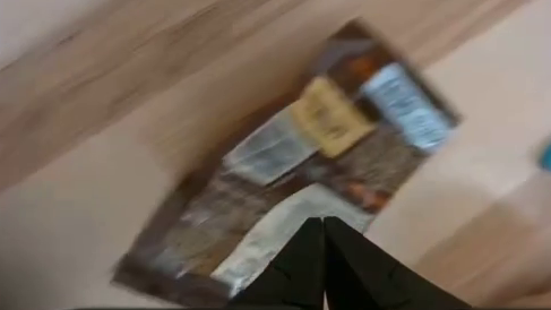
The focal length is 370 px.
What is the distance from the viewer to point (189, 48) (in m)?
0.113

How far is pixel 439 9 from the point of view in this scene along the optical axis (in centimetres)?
13.2

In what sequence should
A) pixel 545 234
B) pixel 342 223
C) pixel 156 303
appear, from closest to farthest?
pixel 342 223
pixel 156 303
pixel 545 234

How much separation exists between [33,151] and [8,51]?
0.028 meters

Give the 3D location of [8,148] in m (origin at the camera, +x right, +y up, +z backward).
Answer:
(-0.077, 0.002, -0.109)

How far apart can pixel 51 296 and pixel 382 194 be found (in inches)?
4.91

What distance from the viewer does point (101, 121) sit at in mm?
113

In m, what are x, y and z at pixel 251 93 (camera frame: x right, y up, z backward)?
(-0.008, 0.020, -0.123)

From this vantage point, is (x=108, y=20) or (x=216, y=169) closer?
(x=108, y=20)

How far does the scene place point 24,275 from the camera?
0.124 meters

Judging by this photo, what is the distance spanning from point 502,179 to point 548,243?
75 millimetres

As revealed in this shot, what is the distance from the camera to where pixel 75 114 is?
111 mm

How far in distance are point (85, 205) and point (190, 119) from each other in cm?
4.5

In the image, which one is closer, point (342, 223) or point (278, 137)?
point (342, 223)

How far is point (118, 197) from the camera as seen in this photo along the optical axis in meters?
0.124

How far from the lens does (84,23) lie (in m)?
0.103

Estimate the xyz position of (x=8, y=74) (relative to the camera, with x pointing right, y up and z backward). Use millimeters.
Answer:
(-72, 22, -102)

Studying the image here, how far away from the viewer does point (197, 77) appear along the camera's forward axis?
11.7 centimetres

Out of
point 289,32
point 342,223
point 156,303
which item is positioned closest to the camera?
point 342,223

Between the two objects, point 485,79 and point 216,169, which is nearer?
point 216,169

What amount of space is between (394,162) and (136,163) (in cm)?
8.9

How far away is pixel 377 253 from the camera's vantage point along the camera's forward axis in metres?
0.077

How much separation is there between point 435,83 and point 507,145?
0.193 feet
